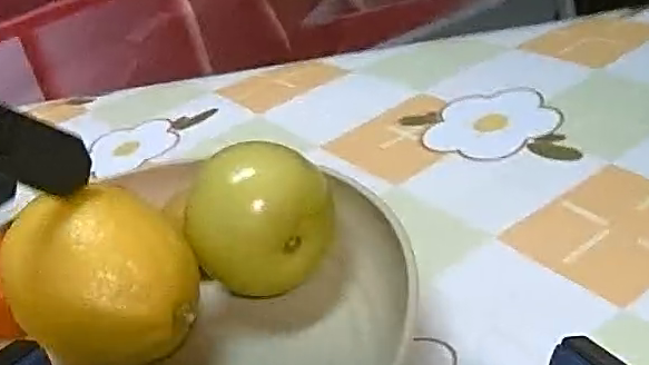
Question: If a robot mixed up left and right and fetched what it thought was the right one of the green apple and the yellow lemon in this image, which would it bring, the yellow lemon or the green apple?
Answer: The yellow lemon

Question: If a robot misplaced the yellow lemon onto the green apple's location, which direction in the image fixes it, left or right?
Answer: Left

